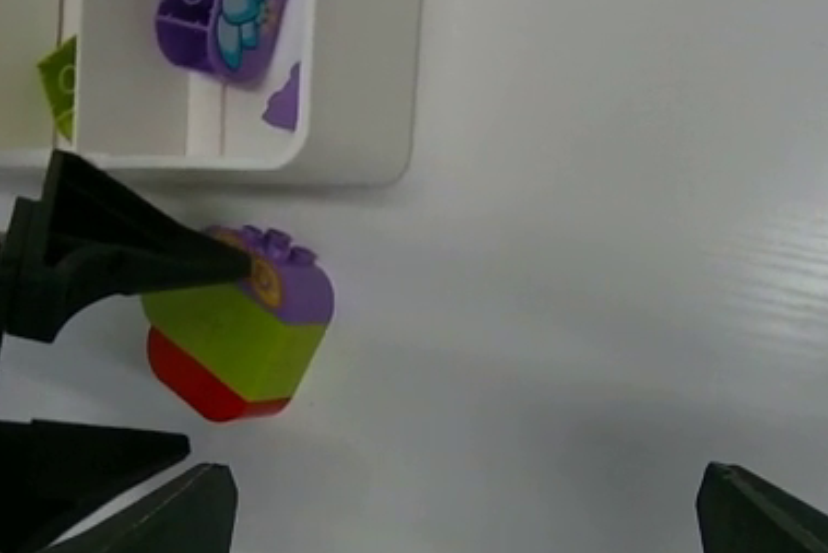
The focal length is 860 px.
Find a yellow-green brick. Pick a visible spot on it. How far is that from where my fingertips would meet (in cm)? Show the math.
Where the fingertips would meet: at (464, 483), depth ≈ 14.9 cm
Yellow-green brick: at (57, 86), depth ≈ 41.6 cm
Forward = object depth − fingertip depth = 41.6 − 14.9 = 26.7 cm
Right of the fingertips ≈ -20.4 cm
Down from the fingertips ≈ -15.4 cm
Total distance = √(forward² + right² + down²) = √(26.7² + (-20.4)² + (-15.4)²) = 37.0 cm
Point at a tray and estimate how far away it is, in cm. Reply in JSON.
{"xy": [368, 20], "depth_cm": 31.0}
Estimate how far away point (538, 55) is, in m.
0.334
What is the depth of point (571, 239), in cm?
33.2
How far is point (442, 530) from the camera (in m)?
0.359
